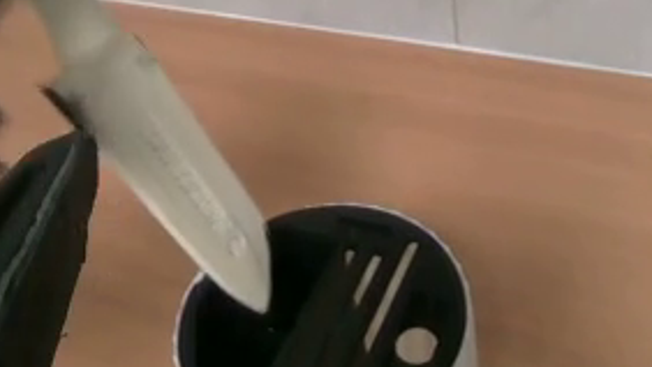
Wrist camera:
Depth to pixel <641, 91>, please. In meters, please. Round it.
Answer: approximately 0.70 m
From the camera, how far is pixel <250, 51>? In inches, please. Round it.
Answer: approximately 35 in
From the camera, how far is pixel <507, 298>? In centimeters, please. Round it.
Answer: approximately 56 cm
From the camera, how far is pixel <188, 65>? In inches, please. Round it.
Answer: approximately 35 in
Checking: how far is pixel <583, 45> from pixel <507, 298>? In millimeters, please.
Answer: approximately 284 mm
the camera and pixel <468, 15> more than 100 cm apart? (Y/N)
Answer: N
